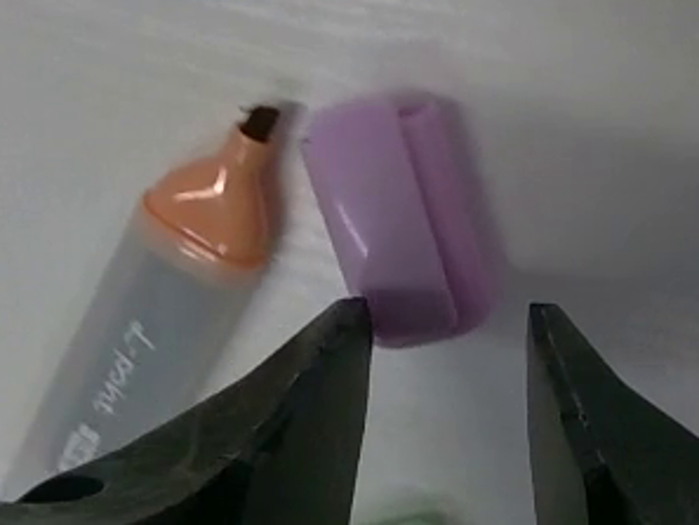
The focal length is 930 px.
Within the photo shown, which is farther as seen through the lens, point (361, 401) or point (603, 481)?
point (361, 401)

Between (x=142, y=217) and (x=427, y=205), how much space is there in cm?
5.0

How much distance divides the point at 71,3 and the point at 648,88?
0.098 m

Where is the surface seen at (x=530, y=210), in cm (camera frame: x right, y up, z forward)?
(3.1, 0.9, 15.6)

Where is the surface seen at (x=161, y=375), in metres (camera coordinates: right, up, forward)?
(-0.033, -0.020, 0.173)

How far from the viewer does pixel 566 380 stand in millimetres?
106

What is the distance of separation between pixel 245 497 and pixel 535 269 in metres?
0.089

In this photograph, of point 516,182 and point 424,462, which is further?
point 424,462

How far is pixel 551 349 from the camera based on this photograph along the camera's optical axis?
0.387 feet

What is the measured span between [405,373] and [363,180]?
44mm

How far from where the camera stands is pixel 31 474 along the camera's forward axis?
0.624 feet

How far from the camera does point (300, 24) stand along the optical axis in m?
0.154

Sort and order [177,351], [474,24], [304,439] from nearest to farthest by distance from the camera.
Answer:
[304,439] → [474,24] → [177,351]

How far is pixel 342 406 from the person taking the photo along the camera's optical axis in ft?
0.433

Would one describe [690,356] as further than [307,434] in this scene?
Yes

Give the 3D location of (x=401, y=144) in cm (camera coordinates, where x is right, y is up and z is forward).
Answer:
(0.8, 1.8, 14.3)

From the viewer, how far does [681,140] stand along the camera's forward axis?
145 mm

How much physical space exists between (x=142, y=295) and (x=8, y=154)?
0.037 metres

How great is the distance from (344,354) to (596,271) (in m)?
0.051

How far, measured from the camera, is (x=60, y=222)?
179 mm

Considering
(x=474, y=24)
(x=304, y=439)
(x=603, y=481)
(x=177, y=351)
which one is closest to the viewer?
(x=603, y=481)

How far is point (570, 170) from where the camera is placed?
15.2 cm

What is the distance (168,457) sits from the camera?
0.292 feet
